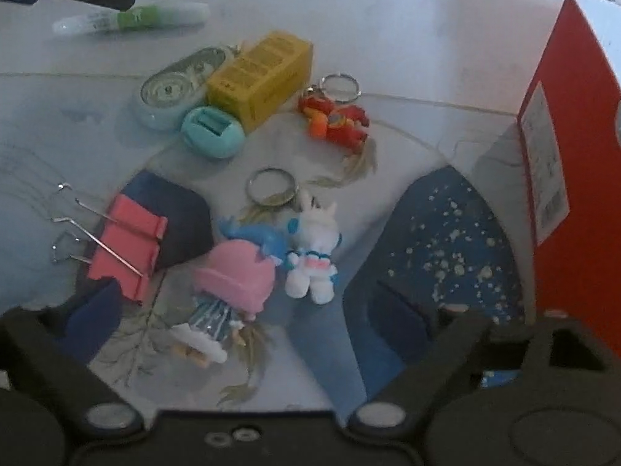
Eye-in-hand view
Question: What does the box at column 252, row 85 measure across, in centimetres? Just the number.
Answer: 4.2

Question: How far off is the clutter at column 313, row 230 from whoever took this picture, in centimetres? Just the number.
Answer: 22.9

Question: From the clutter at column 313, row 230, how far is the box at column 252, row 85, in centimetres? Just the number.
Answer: 10.0

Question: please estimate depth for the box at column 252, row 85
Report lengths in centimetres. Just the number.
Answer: 27.5

